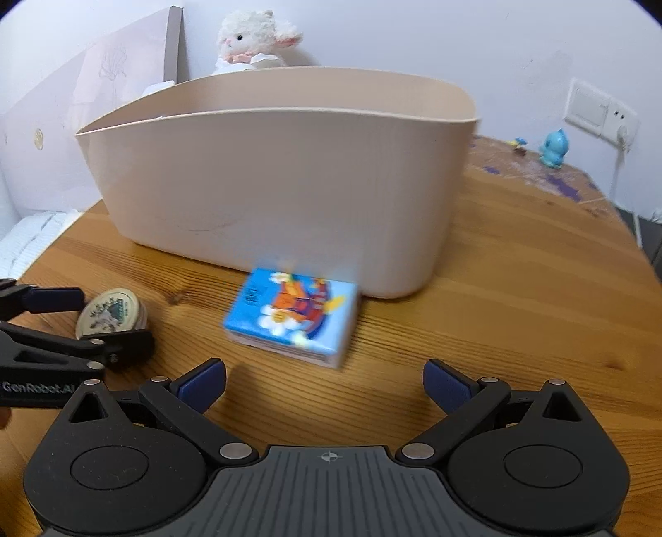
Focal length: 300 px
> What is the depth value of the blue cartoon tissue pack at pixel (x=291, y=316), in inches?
6.5 inches
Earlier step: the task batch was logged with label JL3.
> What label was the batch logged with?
The batch was logged with label JL3.
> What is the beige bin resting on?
The beige bin is resting on a wooden table.
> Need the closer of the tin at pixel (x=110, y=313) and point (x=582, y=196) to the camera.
the tin at pixel (x=110, y=313)
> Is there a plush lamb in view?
Yes, a white plush lamb is visible behind the bin.
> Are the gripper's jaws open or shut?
Open
